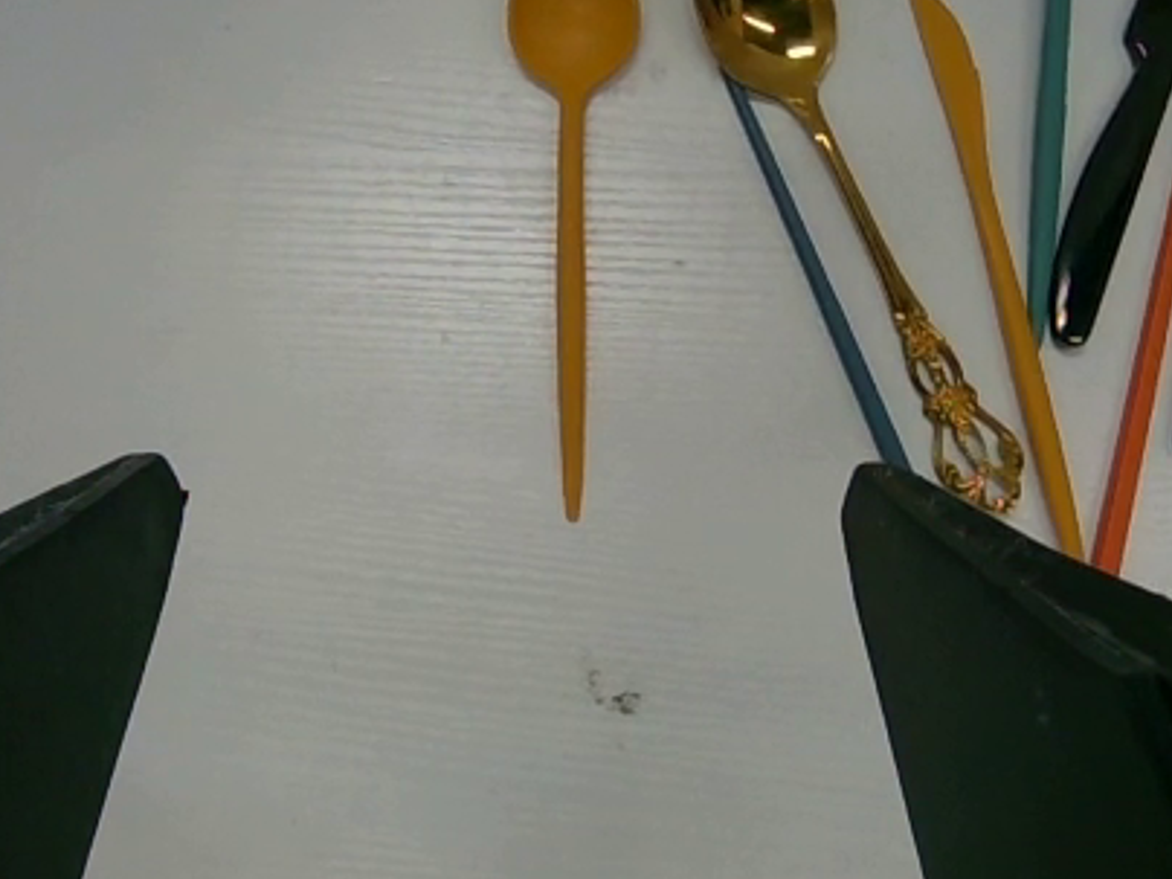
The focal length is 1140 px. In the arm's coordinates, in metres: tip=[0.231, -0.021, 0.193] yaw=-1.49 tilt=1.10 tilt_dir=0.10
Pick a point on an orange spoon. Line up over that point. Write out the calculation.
Orange spoon: at (570, 24)
Going straight down, the gripper lands at: (560, 549)
Error right in the picture: about 0.004 m
Error up in the picture: about 0.159 m
Picture right, in the arm's axes = (cos(yaw), sin(yaw)) = (cos(-1.49), sin(-1.49)) = (0.081, -0.997)
Picture up, in the arm's axes = (-sin(yaw), cos(yaw)) = (0.997, 0.081)
Move = error right * picture right + error up * picture up = 0.004 * (0.081, -0.997) + 0.159 * (0.997, 0.081) = (0.159, 0.009) m
Target = tip + move = (0.231, -0.021) + (0.159, 0.009) = (0.390, -0.012) m
Length of the move = sqrt(0.159^2 + 0.009^2) = 0.159 m
Lined up before moving (within 0.02 m)? 0.159 >= 0.02, so no
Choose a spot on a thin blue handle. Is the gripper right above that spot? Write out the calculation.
Thin blue handle: at (810, 265)
Going straight down, the gripper lands at: (560, 549)
Error right in the picture: about 0.076 m
Error up in the picture: about 0.084 m
Picture right, in the arm's axes = (cos(yaw), sin(yaw)) = (cos(-1.49), sin(-1.49)) = (0.081, -0.997)
Picture up, in the arm's axes = (-sin(yaw), cos(yaw)) = (0.997, 0.081)
Move = error right * picture right + error up * picture up = 0.076 * (0.081, -0.997) + 0.084 * (0.997, 0.081) = (0.090, -0.069) m
Target = tip + move = (0.231, -0.021) + (0.090, -0.069) = (0.321, -0.090) m
Length of the move = sqrt(0.090^2 + (-0.069)^2) = 0.113 m
Lined up (within 0.02 m)? 0.113 >= 0.02, so no
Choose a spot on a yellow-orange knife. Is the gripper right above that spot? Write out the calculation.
Yellow-orange knife: at (970, 163)
Going straight down, the gripper lands at: (560, 549)
Error right in the picture: about 0.127 m
Error up in the picture: about 0.116 m
Picture right, in the arm's axes = (cos(yaw), sin(yaw)) = (cos(-1.49), sin(-1.49)) = (0.081, -0.997)
Picture up, in the arm's axes = (-sin(yaw), cos(yaw)) = (0.997, 0.081)
Move = error right * picture right + error up * picture up = 0.127 * (0.081, -0.997) + 0.116 * (0.997, 0.081) = (0.126, -0.117) m
Target = tip + move = (0.231, -0.021) + (0.126, -0.117) = (0.357, -0.138) m
Length of the move = sqrt(0.126^2 + (-0.117)^2) = 0.172 m
Lined up (within 0.02 m)? 0.172 >= 0.02, so no
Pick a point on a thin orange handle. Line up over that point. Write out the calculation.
Thin orange handle: at (1164, 265)
Going straight down, the gripper lands at: (560, 549)
Error right in the picture: about 0.181 m
Error up in the picture: about 0.083 m
Picture right, in the arm's axes = (cos(yaw), sin(yaw)) = (cos(-1.49), sin(-1.49)) = (0.081, -0.997)
Picture up, in the arm's axes = (-sin(yaw), cos(yaw)) = (0.997, 0.081)
Move = error right * picture right + error up * picture up = 0.181 * (0.081, -0.997) + 0.083 * (0.997, 0.081) = (0.097, -0.174) m
Target = tip + move = (0.231, -0.021) + (0.097, -0.174) = (0.328, -0.195) m
Length of the move = sqrt(0.097^2 + (-0.174)^2) = 0.199 m
Lined up before moving (within 0.02 m)? 0.199 >= 0.02, so no
